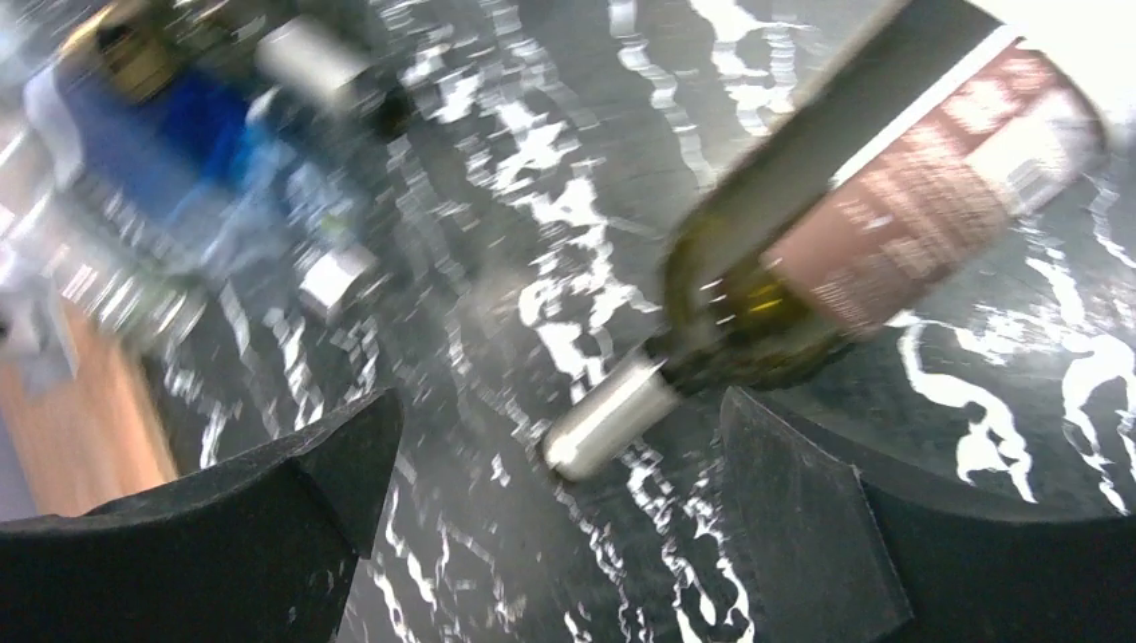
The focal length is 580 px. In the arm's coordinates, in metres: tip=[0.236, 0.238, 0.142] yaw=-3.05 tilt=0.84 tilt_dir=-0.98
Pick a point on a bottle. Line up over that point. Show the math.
Bottle: pixel (959, 119)
Spot straight below the gripper: (656, 350)
Gap right in the image ≈ 0.087 m
Gap up in the image ≈ 0.070 m
Image right, in the arm's axes = (cos(yaw), sin(yaw)) = (cos(-3.05), sin(-3.05)) = (-0.996, -0.091)
Image up, in the arm's axes = (-sin(yaw), cos(yaw)) = (0.091, -0.996)
Move = gap right × image right + gap up × image up = 0.087 × (-0.996, -0.091) + 0.070 × (0.091, -0.996) = (-0.080, -0.078) m
Goal = tip + move = (0.236, 0.238) + (-0.080, -0.078) = (0.156, 0.160) m
Distance to move = √((-0.080)² + (-0.078)²) = 0.112 m
Lined up before moving (within 0.02 m)? 0.112 ≥ 0.02, so no
